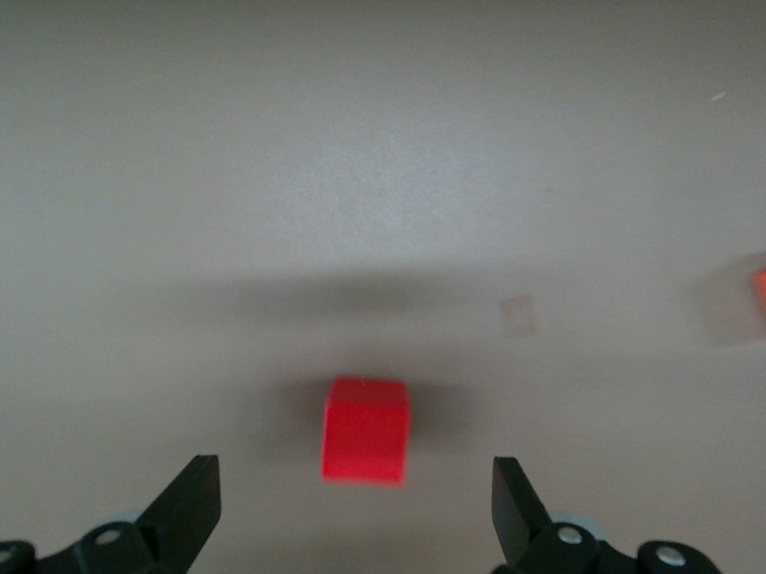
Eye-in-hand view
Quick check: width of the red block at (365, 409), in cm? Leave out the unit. 4.9
